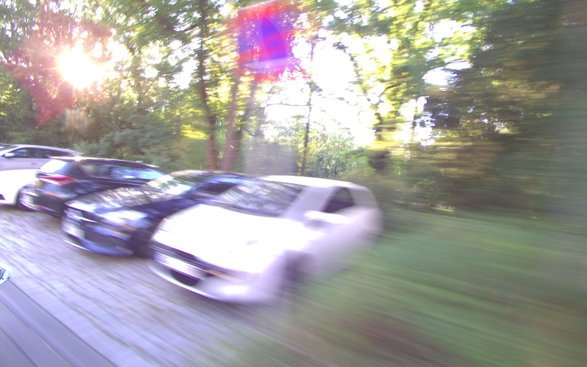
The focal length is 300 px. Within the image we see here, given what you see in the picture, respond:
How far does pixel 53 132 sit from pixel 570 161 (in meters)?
26.3

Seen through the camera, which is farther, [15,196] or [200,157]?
[200,157]

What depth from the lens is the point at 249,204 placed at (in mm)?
4051

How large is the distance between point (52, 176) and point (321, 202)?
18.1 feet

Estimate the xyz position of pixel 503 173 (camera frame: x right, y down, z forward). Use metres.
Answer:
(3.06, -0.26, 4.43)

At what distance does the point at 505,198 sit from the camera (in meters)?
4.53

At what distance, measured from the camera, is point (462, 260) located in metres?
2.86

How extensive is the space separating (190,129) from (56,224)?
43.6 ft

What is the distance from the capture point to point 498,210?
4574 millimetres

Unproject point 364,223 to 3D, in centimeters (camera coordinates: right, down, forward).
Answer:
(120, 52, 517)

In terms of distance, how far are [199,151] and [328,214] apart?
32.7 ft

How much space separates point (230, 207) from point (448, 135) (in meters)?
4.01

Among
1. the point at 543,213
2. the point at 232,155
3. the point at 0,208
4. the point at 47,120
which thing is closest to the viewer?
the point at 543,213

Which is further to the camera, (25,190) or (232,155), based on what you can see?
(232,155)

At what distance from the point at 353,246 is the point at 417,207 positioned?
7.95ft

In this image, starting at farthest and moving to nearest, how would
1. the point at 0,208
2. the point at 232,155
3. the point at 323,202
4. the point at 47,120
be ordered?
the point at 47,120
the point at 232,155
the point at 0,208
the point at 323,202

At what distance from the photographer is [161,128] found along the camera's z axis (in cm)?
1729

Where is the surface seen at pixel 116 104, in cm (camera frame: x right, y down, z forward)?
(-1373, -648, 2323)

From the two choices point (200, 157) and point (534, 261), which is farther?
point (200, 157)

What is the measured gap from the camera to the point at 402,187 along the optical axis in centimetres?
695

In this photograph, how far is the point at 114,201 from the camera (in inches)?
187

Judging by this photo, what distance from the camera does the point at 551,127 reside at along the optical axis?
2.34 meters

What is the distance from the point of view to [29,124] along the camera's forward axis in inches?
807
